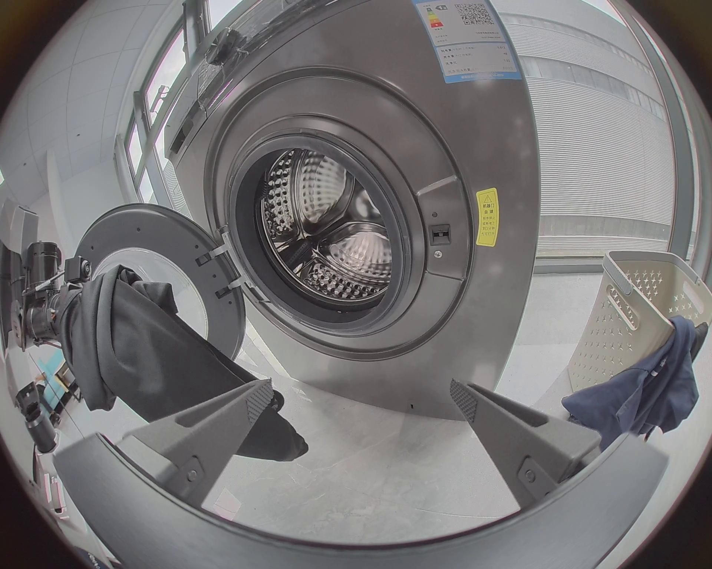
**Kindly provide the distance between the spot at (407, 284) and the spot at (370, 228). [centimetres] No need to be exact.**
33 centimetres

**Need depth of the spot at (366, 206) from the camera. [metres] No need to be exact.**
0.48 metres

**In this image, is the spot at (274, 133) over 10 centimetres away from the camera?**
yes

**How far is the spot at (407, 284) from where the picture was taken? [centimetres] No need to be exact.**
23 centimetres

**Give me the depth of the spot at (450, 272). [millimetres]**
201 millimetres

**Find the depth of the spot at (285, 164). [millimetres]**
472 millimetres

